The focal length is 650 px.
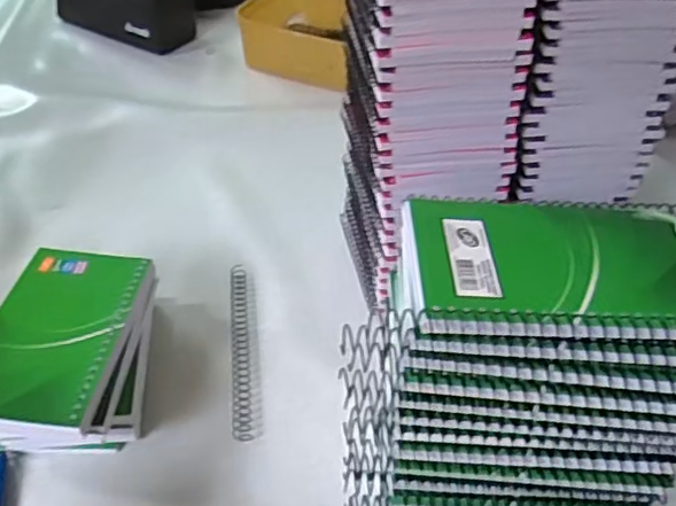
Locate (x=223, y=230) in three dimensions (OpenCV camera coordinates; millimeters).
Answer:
(-104, -21, 584)

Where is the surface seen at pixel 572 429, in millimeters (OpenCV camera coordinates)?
(103, 77, 296)

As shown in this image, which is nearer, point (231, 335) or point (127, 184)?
point (231, 335)

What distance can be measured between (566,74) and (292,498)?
314 mm

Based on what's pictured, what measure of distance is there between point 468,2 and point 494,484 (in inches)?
10.04

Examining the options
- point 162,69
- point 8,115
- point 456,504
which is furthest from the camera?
point 162,69

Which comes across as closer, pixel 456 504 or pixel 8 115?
pixel 456 504

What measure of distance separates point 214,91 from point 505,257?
0.587 m

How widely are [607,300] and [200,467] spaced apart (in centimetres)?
27.2

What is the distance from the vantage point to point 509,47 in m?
0.375

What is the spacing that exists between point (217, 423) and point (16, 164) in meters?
0.389

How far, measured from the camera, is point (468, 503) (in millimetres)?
344

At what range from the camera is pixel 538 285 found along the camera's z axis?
11.08 inches

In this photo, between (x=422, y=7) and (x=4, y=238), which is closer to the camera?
(x=422, y=7)

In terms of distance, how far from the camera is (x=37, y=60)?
80.5 cm

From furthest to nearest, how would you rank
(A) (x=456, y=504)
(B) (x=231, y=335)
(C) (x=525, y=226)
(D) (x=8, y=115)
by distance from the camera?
(D) (x=8, y=115) > (B) (x=231, y=335) > (A) (x=456, y=504) > (C) (x=525, y=226)

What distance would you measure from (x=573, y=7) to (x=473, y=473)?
0.263 m

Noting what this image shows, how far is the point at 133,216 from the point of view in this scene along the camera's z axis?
598 mm

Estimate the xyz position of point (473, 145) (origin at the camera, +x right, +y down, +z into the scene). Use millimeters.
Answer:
(87, -70, 420)

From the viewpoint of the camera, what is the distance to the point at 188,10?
0.847 meters

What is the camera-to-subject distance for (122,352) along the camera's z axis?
397mm

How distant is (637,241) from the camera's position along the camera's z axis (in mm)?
306

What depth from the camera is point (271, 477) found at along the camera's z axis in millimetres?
420
